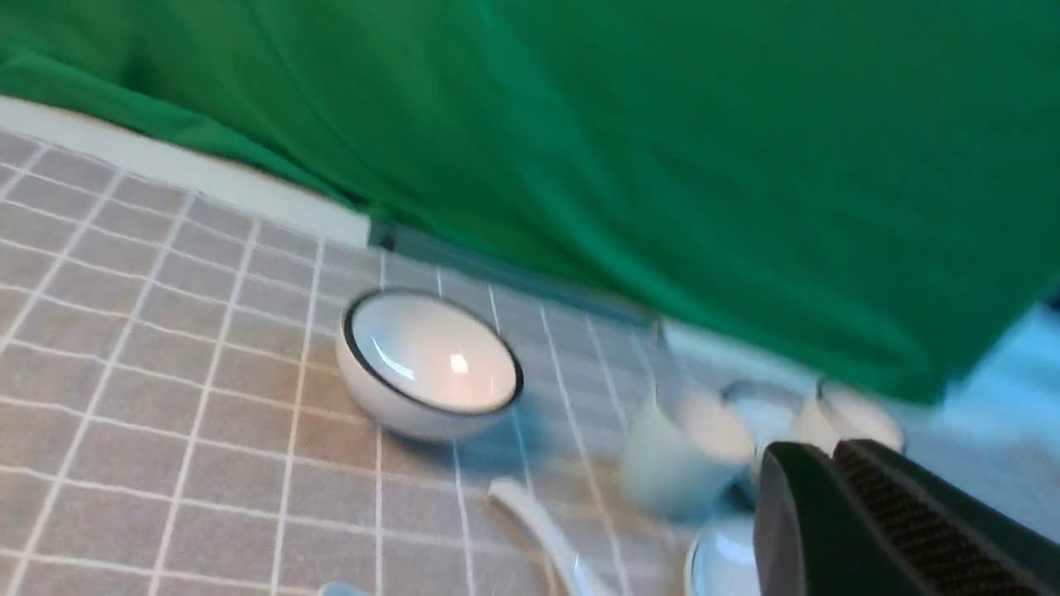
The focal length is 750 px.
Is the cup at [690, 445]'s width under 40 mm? No
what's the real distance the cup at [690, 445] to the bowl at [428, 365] 168 mm
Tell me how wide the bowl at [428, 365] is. 105 mm
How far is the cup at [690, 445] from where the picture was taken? 438 mm
